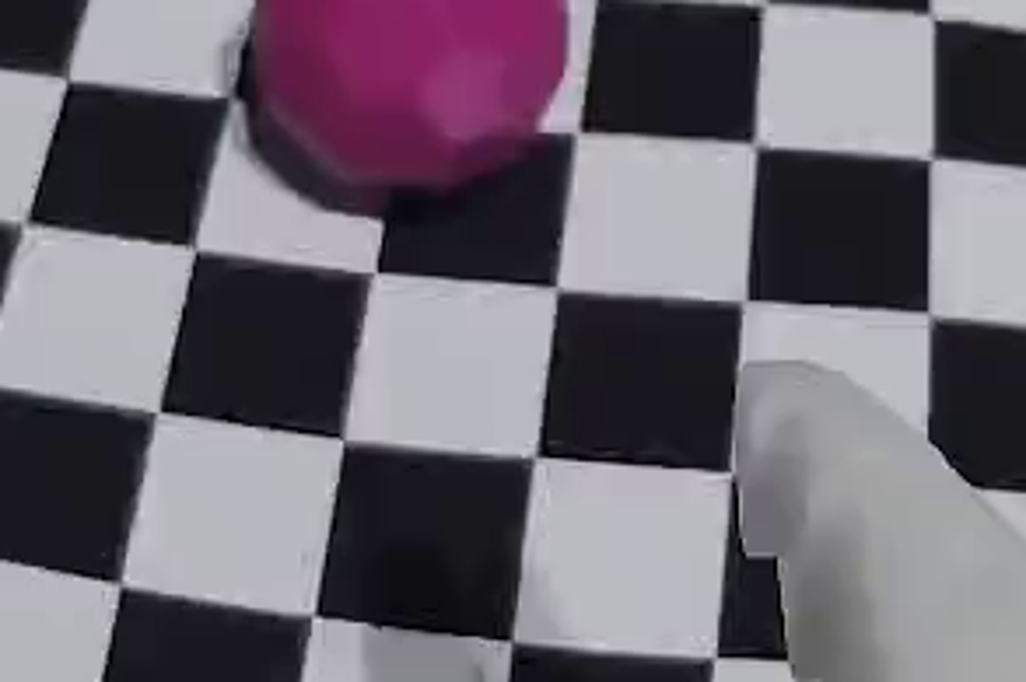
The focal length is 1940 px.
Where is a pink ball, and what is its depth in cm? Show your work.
Pixel: (411, 26)
Endpoints: (253, 33), (565, 33)
Size in pixels = 565 − 253 = 312 px
True size ≈ 3.2 cm
Distance from the camera = focal length × true size ÷ size in pixels = 1940 × 3.2 ÷ 312 = 19.9 cm
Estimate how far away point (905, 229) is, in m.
0.211
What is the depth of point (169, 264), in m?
0.208
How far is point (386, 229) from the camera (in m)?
0.211
